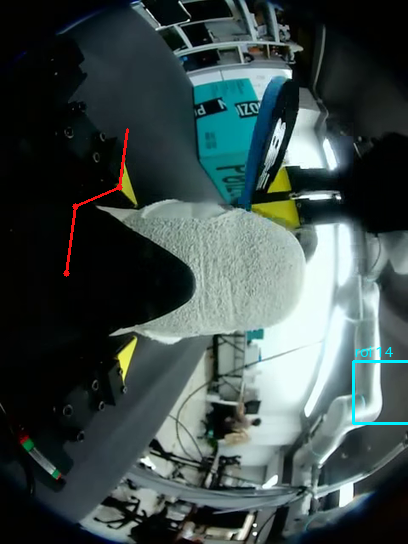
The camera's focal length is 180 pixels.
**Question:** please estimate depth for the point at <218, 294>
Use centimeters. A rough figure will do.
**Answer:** 9

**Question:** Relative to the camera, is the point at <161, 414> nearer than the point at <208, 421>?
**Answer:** Yes

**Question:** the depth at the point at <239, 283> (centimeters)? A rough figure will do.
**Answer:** 9

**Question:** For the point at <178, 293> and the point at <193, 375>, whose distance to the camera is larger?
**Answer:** point at <193, 375>

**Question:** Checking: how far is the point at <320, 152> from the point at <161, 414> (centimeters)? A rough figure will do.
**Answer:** 422

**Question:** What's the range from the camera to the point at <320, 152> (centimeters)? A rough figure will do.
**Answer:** 239

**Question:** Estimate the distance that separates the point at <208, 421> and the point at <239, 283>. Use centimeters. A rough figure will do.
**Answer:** 427

